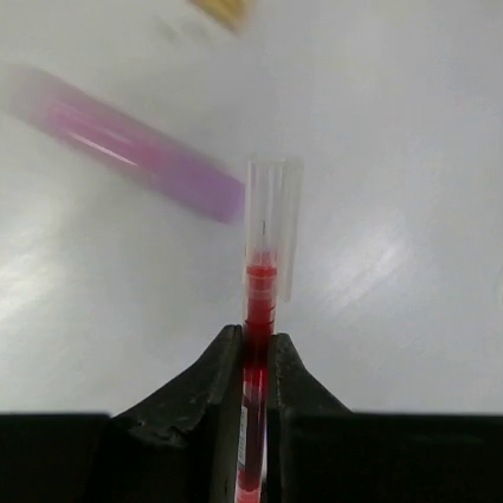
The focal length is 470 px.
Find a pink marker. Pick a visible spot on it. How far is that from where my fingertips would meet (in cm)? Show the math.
Where the fingertips would meet: pixel (255, 340), depth ≈ 14.9 cm
Pink marker: pixel (50, 103), depth ≈ 20.8 cm
Forward = object depth − fingertip depth = 20.8 − 14.9 = 5.9 cm
Right of the fingertips ≈ -9.5 cm
Down from the fingertips ≈ -10.0 cm
Straight-line distance = √(forward² + right² + down²) = √(5.9² + (-9.5)² + (-10.0)²) = 15.0 cm
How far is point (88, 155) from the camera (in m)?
0.217
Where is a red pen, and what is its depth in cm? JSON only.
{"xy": [272, 188], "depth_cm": 24.8}
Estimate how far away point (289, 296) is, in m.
0.267
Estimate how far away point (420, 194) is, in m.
0.282
